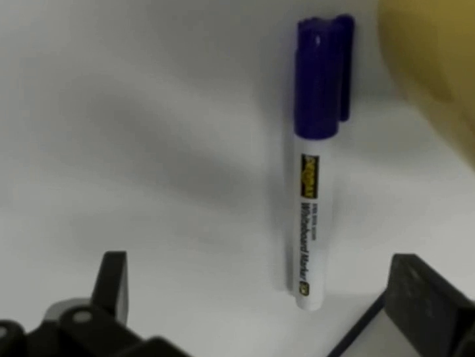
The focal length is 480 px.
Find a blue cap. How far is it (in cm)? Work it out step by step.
Location: (326, 36)
Endpoints: (319, 139), (326, 20)
Size in the image = √((326 − 319)² + (139 − 20)²) = 119 px
True size ≈ 3.8 cm
Distance = focal length × true size / size in the image = 480 × 3.8 / 119 = 15.3 cm
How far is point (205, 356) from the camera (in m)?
0.272
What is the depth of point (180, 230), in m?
0.214
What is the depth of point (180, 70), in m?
0.169
